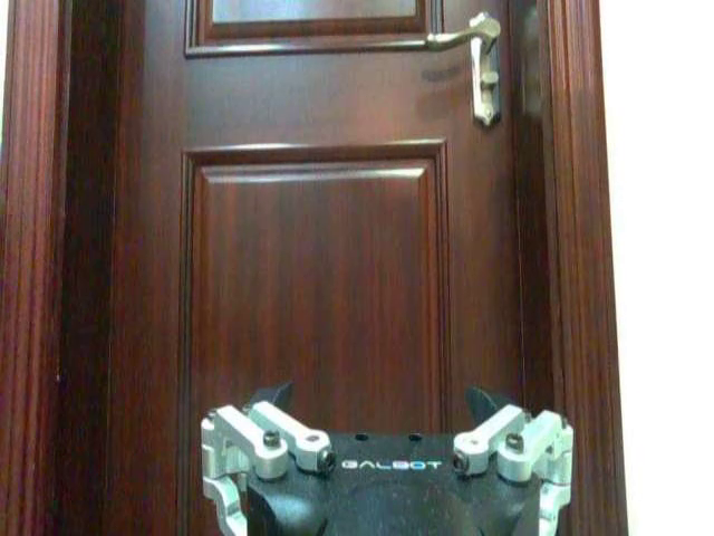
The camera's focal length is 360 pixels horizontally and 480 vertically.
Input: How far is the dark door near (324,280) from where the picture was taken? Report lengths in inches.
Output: 24.3 inches
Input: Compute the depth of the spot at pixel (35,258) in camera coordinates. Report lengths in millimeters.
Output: 501 millimeters
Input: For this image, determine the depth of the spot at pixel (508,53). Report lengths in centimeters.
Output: 61.8 centimeters
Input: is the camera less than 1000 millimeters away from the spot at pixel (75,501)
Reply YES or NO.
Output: YES
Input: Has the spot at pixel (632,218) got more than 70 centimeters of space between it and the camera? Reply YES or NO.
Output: NO
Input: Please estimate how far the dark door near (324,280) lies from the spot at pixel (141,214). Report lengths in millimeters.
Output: 329 millimeters
